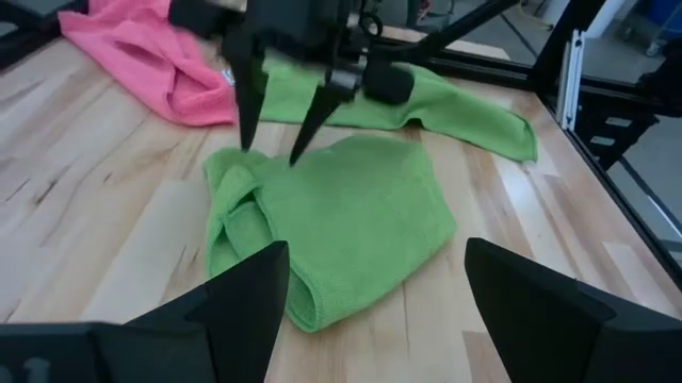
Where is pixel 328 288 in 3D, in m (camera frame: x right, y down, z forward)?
(-0.011, 0.065, 0.239)

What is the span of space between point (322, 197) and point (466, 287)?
0.476ft

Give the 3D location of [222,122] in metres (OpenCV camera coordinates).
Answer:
(-0.138, -0.081, 0.388)

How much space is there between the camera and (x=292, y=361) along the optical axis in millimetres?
223

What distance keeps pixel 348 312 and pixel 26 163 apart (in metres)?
0.309

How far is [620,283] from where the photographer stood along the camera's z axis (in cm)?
32.0

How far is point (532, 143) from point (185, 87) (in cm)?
43.9

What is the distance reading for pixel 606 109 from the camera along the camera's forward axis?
61.2cm

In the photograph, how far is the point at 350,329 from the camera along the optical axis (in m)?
0.246

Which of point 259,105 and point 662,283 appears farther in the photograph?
point 662,283

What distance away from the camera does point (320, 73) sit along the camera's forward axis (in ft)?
0.896

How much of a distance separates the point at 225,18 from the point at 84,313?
0.742 ft

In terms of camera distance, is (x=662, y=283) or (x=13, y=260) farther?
(x=662, y=283)

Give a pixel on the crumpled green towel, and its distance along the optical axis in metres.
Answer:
[341,213], 0.301 metres

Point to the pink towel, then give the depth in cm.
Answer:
(149, 64), 42.4 cm

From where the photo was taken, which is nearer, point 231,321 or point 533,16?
point 231,321

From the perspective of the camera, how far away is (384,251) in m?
0.282

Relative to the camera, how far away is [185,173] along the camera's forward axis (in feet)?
1.066

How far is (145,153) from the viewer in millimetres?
334
